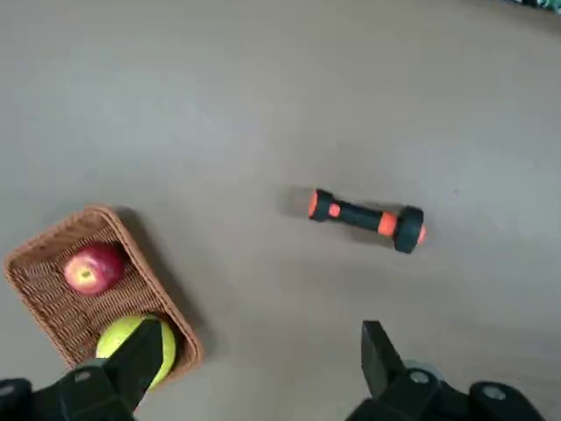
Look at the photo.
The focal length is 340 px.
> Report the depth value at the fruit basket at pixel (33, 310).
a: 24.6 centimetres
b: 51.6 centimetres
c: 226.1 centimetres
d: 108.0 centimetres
b
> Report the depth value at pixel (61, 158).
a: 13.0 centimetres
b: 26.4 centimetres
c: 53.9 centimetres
c
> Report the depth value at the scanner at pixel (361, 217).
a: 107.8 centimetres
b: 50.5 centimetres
b
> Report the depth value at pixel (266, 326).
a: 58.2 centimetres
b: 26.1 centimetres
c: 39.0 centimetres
a
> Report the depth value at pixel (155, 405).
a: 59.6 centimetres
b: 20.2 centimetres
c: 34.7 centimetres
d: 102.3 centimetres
a
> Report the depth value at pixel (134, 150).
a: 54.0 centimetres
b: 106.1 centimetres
a
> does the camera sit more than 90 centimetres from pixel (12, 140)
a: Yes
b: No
b
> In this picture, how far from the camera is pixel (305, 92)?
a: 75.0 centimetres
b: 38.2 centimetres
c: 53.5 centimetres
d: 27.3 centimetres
c
